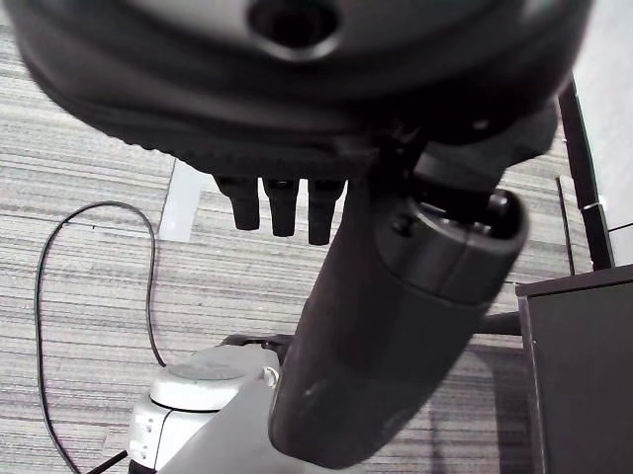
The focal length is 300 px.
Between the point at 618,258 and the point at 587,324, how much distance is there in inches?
24.67

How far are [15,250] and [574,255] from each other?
124.8 centimetres

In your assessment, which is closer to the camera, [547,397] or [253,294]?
[547,397]

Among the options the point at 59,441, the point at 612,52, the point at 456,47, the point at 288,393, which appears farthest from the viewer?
the point at 612,52

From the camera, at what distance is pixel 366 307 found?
2.73 inches

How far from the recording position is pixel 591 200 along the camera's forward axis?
824 mm

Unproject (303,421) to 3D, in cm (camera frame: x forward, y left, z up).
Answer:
(9.7, 0.5, -5.5)

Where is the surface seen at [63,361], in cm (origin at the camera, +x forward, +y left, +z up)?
(50.6, 42.9, -19.0)

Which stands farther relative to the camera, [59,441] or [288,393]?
[59,441]

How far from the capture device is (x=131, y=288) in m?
0.558

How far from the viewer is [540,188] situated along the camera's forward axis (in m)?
0.849

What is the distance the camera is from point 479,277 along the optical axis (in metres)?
0.059

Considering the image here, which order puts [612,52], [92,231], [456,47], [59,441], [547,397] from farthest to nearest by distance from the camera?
[612,52], [92,231], [59,441], [547,397], [456,47]

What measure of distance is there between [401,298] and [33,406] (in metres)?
0.680

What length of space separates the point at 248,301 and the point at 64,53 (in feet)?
1.868

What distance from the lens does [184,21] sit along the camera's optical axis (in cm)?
4.1

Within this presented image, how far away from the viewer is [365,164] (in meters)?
0.065

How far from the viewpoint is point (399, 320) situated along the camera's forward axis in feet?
0.219

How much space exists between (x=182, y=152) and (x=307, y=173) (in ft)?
0.091

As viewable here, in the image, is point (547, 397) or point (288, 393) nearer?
point (288, 393)

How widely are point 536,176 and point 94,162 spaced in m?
1.116

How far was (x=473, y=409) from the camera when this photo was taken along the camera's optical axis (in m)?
0.622

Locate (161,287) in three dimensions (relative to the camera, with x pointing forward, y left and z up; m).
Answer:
(0.569, 0.295, -0.073)
